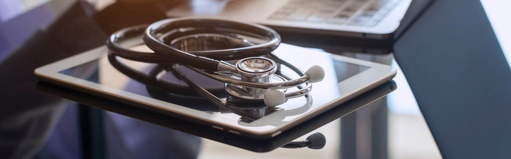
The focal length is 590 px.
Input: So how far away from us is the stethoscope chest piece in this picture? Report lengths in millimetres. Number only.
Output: 424
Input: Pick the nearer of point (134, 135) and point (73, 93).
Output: point (134, 135)
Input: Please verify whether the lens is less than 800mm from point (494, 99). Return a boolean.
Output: True
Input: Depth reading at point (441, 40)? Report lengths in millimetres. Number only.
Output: 514
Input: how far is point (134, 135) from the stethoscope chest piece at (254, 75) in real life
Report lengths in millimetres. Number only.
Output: 94
